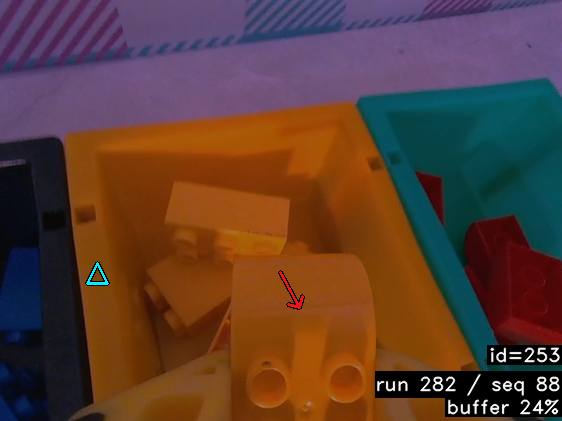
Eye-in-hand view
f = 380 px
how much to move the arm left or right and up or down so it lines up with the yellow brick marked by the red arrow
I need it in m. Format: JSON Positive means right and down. {"right_m": -0.001, "down_m": -0.022}
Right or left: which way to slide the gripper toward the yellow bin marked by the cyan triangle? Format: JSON {"value": "left"}
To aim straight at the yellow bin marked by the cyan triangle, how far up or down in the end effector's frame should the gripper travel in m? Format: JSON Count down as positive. {"down_m": -0.008}
